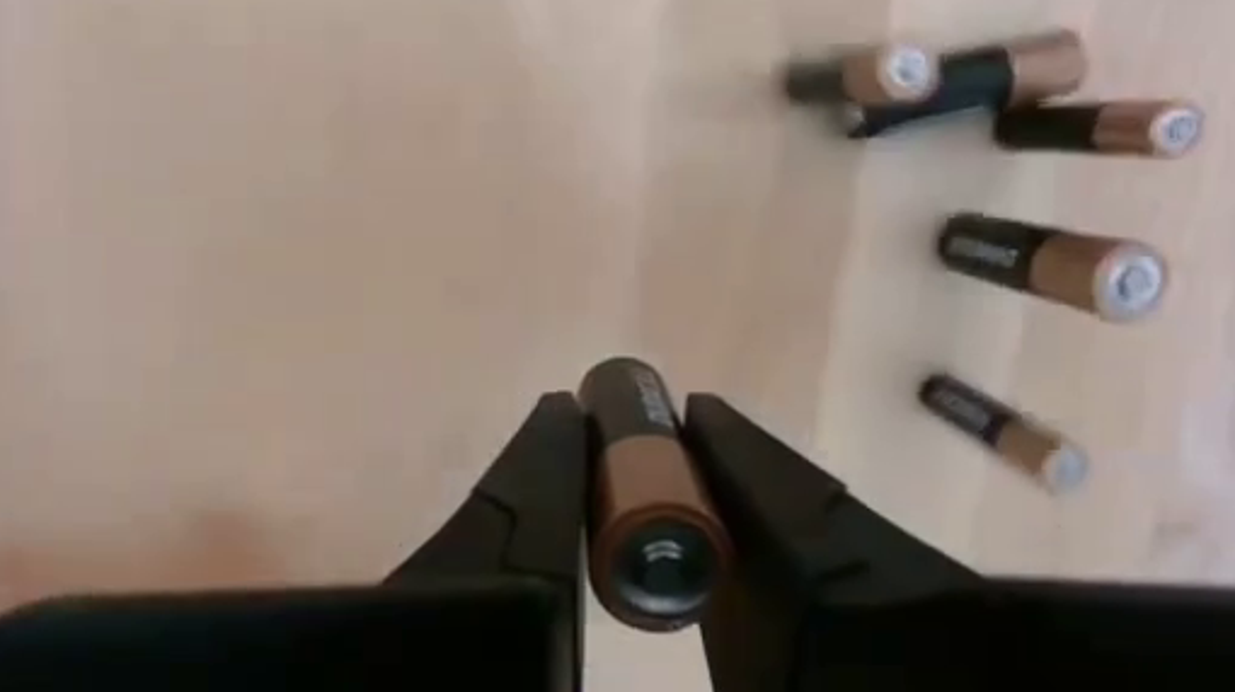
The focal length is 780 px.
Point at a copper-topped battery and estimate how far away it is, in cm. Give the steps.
Location: (1151, 129)
Endpoints: (996, 128), (1202, 128)
Size in the image = 1202 - 996 = 206 px
Real size: about 3.7 cm
Distance = focal length * real size / size in the image = 780 * 3.7 / 206 = 14.0 cm
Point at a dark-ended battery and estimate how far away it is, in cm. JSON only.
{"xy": [657, 528], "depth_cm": 7.4}
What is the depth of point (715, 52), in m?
0.157
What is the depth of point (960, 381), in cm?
17.5
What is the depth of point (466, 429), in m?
0.168
